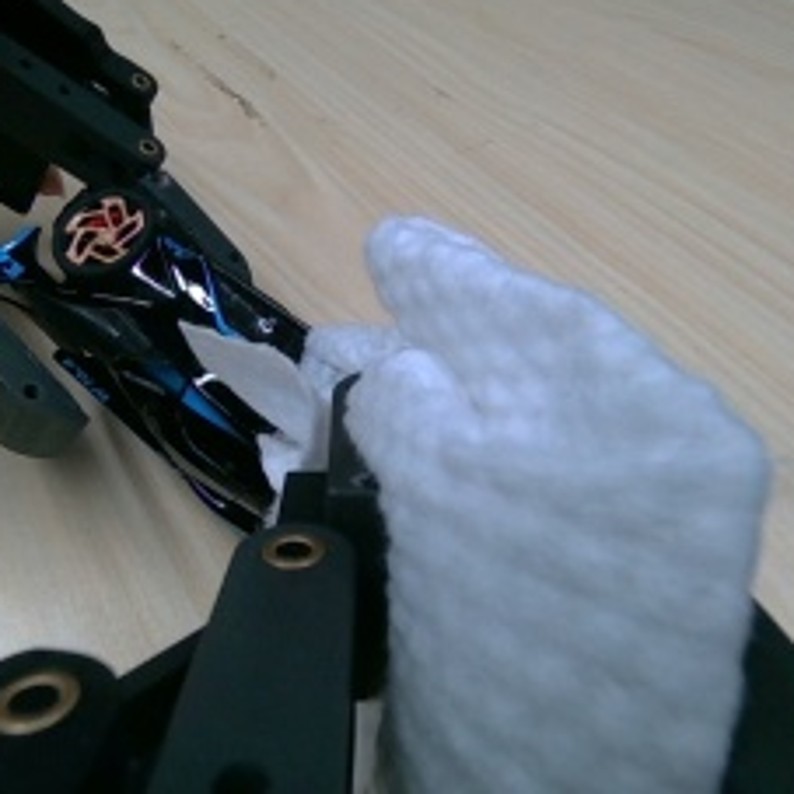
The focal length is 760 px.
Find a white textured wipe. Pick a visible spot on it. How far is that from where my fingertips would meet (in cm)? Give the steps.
Where the fingertips would meet: pixel (415, 418), depth ~ 11.2 cm
White textured wipe: pixel (571, 466), depth ~ 6.4 cm
Ahead = object depth - fingertip depth = 6.4 - 11.2 = -4.8 cm
Right of the fingertips ~ 0.9 cm
Down from the fingertips ~ 0.1 cm
Distance = sqrt(ahead**2 + right**2 + down**2) = sqrt((-4.8)**2 + 0.9**2 + 0.1**2) = 4.9 cm
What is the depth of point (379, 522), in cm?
7.9
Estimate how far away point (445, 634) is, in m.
0.071
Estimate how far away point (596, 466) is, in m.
0.063
